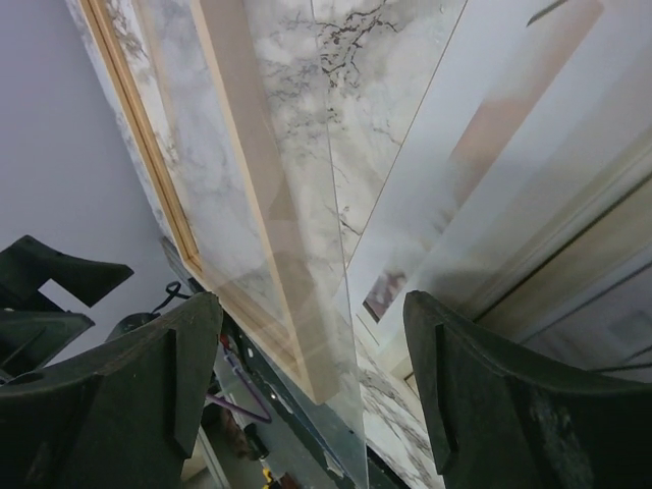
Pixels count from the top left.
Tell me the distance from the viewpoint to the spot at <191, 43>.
Somewhere near 259 mm.
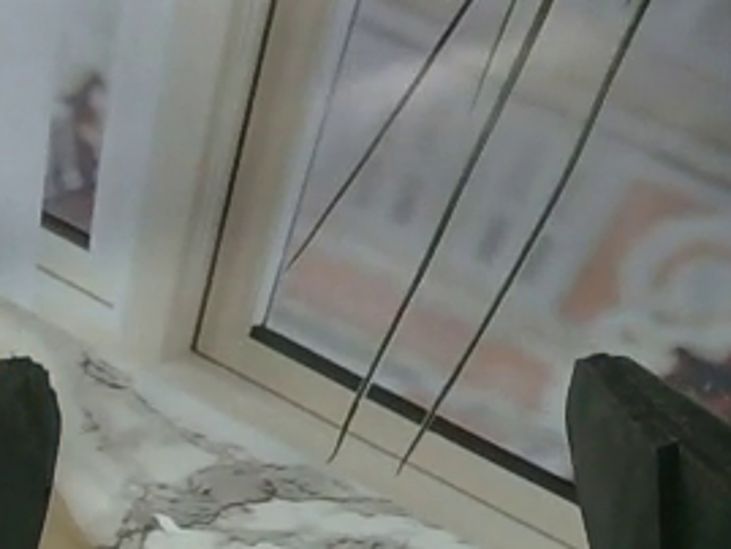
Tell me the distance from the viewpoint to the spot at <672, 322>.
Somewhere near 183 mm.
